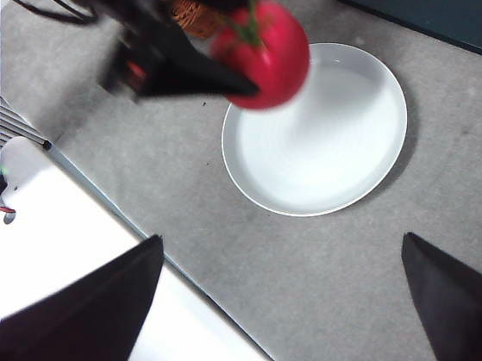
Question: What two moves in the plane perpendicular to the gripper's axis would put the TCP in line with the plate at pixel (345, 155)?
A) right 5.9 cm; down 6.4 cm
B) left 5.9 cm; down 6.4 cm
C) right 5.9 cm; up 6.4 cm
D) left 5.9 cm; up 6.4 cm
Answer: A

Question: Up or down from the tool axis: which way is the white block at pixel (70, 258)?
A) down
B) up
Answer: A

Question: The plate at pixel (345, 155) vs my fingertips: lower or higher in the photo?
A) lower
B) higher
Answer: B

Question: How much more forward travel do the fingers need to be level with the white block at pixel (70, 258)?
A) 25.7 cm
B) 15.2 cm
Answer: A

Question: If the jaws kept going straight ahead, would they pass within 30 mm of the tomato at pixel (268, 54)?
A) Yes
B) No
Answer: B

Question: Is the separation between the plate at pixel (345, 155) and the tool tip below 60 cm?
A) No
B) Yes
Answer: B

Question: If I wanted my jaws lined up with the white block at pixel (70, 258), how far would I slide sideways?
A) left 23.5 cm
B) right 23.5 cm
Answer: A

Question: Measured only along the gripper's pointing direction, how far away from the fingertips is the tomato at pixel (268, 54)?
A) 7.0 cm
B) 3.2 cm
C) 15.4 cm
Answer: C

